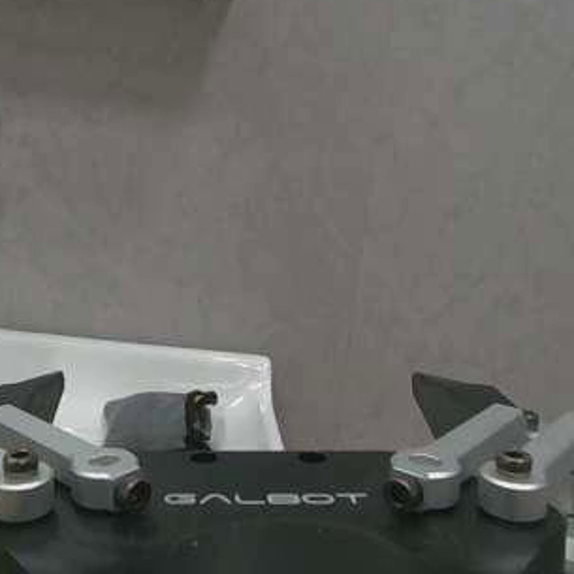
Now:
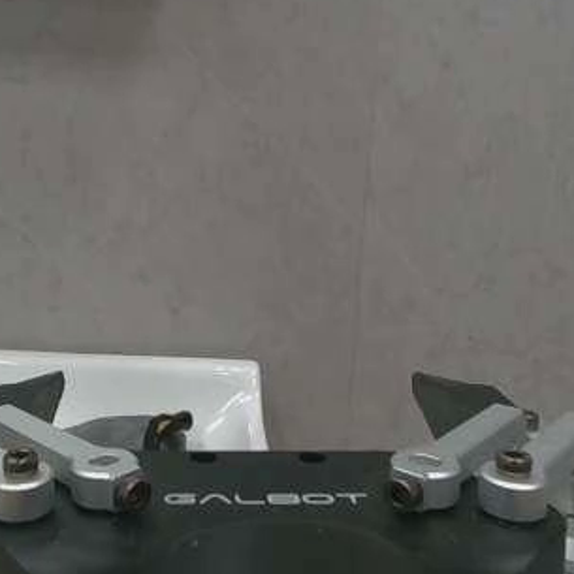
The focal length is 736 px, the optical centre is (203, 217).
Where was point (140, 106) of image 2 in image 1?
[187, 147]
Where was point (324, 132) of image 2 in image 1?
[333, 176]
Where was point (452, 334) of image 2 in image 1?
[428, 344]
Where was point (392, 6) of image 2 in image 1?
[392, 79]
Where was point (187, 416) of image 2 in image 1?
[213, 394]
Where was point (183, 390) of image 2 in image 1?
[209, 373]
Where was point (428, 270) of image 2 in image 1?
[410, 291]
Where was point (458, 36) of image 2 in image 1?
[443, 105]
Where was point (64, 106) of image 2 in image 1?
[127, 143]
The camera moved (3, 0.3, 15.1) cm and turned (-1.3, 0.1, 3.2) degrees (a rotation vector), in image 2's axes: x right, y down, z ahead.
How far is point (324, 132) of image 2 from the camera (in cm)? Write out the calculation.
Same point in image 1: (333, 176)
Lens distortion: small
Corrected for the turn = (333, 176) rotated by (1.3, -0.1, -3.2) degrees = (329, 152)
Shift in y = 152 - 132 = 20 px
Pixels from centre = 152 - 217 = -65 px
Depth = (focal length * move down - pixels from centre * move ahead) / shift = (736 * 0.3 - (-65) * 15.1) / 20 = (220.8 - (-981.5)) / 20 = 1202.3 / 20 = 60.1 cm
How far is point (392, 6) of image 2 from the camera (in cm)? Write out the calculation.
Same point in image 1: (392, 79)
Lens distortion: small
Corrected for the turn = (392, 79) rotated by (1.3, -0.1, -3.2) degrees = (383, 51)
Shift in y = 51 - 6 = 45 px
Pixels from centre = 51 - 217 = -166 px
Depth = (focal length * move down - pixels from centre * move ahead) / shift = (736 * 0.3 - (-166) * 15.1) / 45 = (220.8 - (-2506.6)) / 45 = 2727.4 / 45 = 60.6 cm
